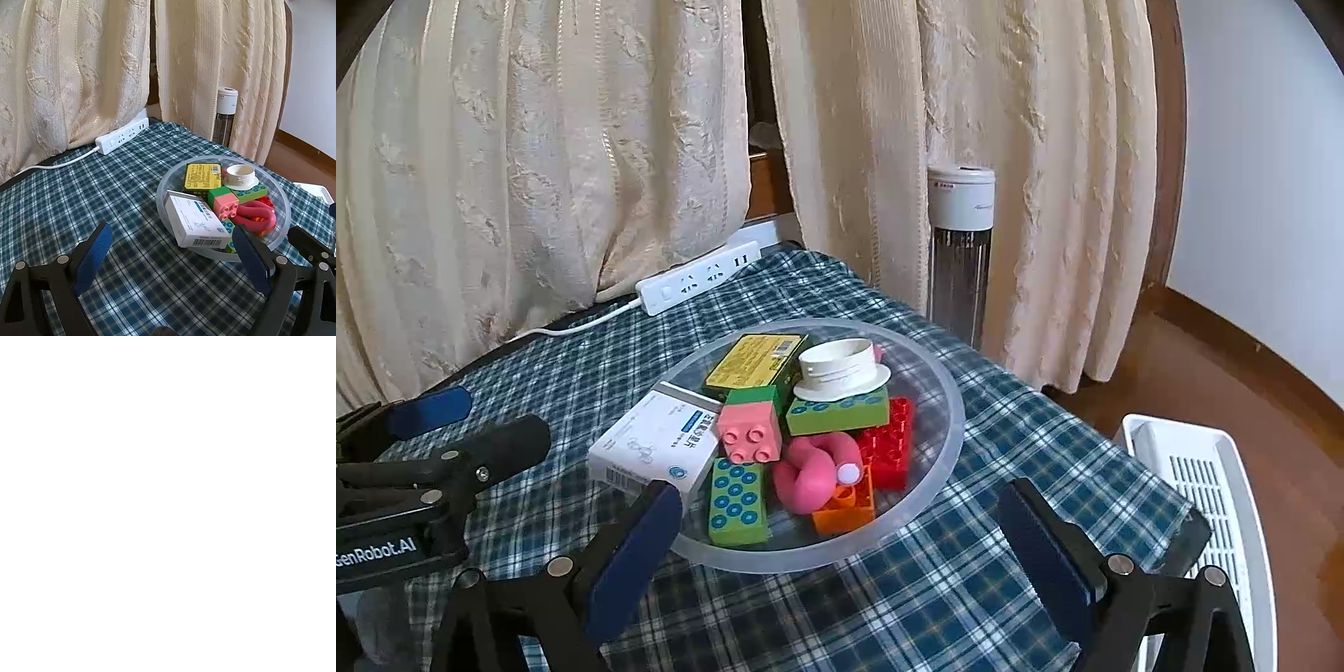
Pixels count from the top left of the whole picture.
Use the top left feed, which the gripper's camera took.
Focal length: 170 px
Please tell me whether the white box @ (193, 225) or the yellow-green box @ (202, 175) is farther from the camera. The farther one is the yellow-green box.
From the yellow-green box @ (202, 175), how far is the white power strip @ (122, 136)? Roughly 11 inches.
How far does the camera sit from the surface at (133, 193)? Maybe 12 inches.
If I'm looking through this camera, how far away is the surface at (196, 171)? Maybe 11 inches.
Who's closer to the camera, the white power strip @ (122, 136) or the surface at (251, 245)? Going with the surface at (251, 245).
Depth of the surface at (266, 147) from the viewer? It's roughly 52 inches from the lens.
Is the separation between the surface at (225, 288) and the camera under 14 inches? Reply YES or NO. YES
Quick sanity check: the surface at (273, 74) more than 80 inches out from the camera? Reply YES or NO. NO
